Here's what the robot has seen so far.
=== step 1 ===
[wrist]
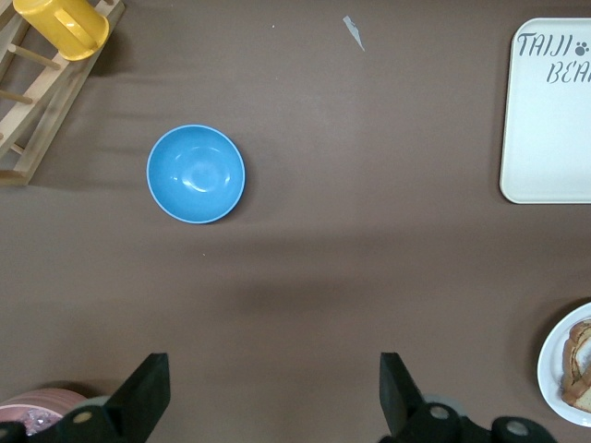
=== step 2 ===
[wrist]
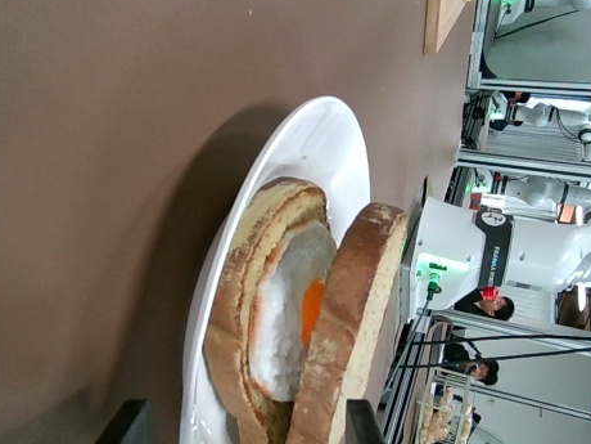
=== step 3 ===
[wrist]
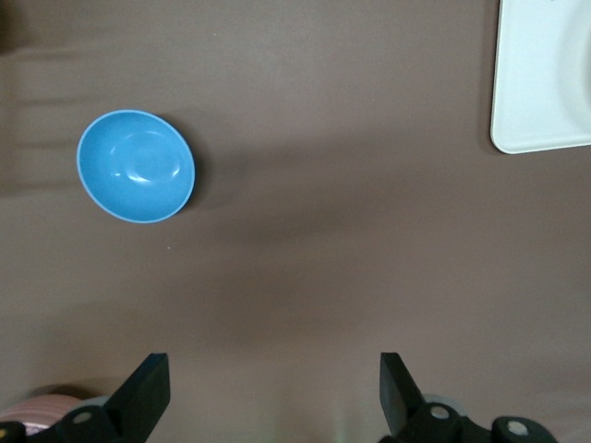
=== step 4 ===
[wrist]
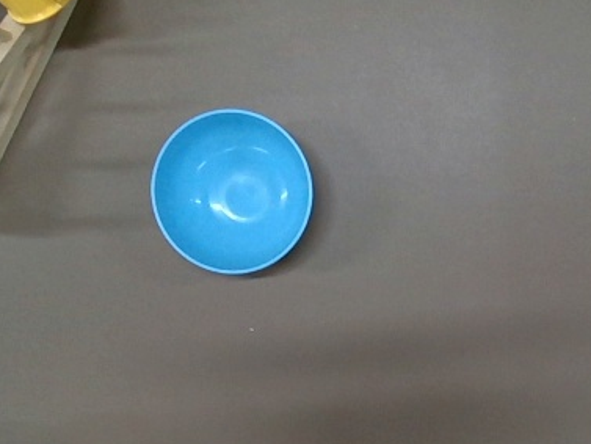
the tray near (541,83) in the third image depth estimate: 459mm
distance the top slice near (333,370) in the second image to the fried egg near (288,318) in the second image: 33mm
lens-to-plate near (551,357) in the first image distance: 580mm
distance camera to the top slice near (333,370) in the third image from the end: 206mm
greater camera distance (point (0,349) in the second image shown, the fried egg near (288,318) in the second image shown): the fried egg near (288,318) in the second image shown
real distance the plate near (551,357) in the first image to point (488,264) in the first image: 189mm
